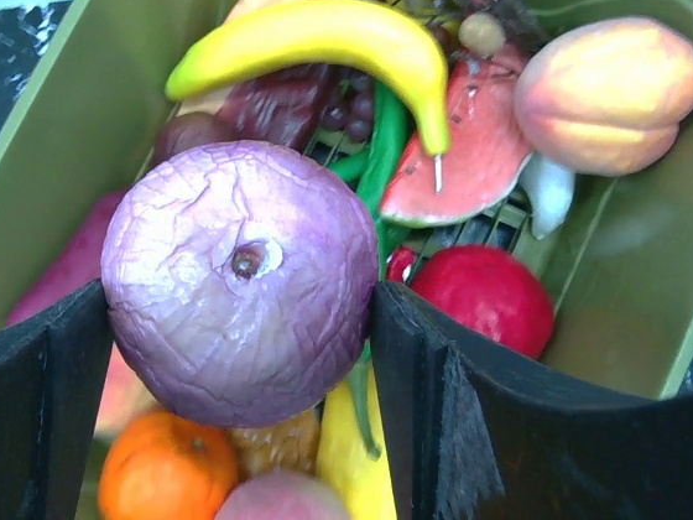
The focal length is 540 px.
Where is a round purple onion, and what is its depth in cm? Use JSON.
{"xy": [239, 280], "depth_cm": 12.3}
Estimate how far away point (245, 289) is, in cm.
12.2
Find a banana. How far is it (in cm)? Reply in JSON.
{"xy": [317, 36], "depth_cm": 27.4}
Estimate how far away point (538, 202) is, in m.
0.304
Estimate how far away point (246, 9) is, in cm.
31.0
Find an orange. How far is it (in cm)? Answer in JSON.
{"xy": [165, 471], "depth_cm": 25.8}
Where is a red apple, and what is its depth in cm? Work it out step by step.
Location: (484, 296)
Edge pixels: (433, 256), (552, 330)
Apparent size = sqrt((552 - 433)^2 + (330 - 256)^2) = 140 px
Real size ≈ 6.7 cm
Depth = focal length * real size / apparent size = 540 * 6.7 / 140 = 25.8 cm
